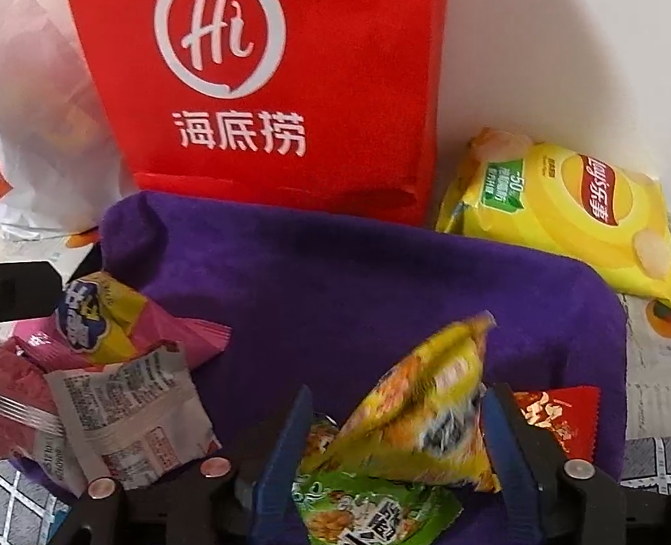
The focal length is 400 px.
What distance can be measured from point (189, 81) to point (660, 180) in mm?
370

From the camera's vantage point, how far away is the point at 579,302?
19.3cm

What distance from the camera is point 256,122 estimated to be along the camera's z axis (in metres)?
0.215

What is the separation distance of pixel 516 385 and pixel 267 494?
16.1cm

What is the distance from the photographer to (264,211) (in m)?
0.256

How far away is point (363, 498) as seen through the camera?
0.127 m

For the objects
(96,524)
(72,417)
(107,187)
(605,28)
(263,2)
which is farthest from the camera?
(107,187)

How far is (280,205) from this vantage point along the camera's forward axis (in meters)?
0.257

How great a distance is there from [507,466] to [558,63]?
0.273 m

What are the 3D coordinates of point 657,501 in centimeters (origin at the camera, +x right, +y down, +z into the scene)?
(6.7, 4.9, 5.4)

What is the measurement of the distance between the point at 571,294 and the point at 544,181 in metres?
0.082

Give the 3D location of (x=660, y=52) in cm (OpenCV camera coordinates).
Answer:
(22.3, -16.6, 18.2)

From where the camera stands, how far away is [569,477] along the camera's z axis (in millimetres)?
64

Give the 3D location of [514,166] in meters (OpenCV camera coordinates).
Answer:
(0.118, -0.073, 0.242)

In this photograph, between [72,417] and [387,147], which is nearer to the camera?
[72,417]

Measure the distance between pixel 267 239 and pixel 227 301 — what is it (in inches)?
1.91

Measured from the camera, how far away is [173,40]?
18.5 centimetres

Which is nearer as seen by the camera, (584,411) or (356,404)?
(584,411)

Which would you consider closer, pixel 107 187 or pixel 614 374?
pixel 614 374

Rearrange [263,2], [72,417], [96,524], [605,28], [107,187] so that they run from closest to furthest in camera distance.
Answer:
[96,524], [72,417], [263,2], [605,28], [107,187]

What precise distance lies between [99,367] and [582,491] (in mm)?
175

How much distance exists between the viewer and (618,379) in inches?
6.22

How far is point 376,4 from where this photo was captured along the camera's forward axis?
0.467 feet
